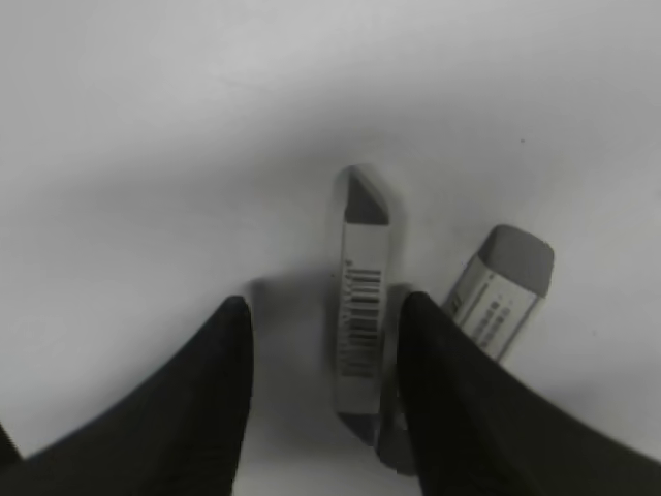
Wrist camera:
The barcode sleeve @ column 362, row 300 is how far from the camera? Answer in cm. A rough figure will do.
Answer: It's roughly 11 cm from the lens.
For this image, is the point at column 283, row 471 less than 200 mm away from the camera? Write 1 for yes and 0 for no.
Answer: 1
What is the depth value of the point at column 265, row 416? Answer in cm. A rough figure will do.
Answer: Roughly 13 cm.
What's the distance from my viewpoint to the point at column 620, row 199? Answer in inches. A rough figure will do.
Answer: Approximately 4 in.
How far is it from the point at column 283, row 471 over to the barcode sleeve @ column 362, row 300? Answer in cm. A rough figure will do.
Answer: Somewhere around 6 cm.
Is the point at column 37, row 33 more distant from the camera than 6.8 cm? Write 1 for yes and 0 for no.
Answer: 1
